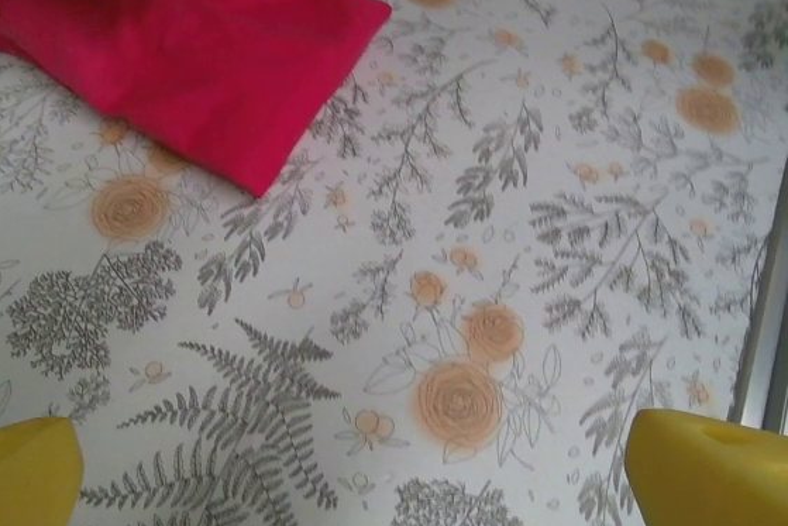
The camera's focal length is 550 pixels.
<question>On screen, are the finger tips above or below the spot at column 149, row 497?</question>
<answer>Above.</answer>
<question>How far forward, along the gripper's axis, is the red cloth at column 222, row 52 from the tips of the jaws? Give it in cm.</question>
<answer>26.5 centimetres.</answer>
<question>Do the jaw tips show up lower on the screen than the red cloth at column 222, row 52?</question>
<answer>Yes.</answer>
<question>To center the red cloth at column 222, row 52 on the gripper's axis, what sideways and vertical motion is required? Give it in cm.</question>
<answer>Left 7.3 centimetres and up 2.9 centimetres.</answer>
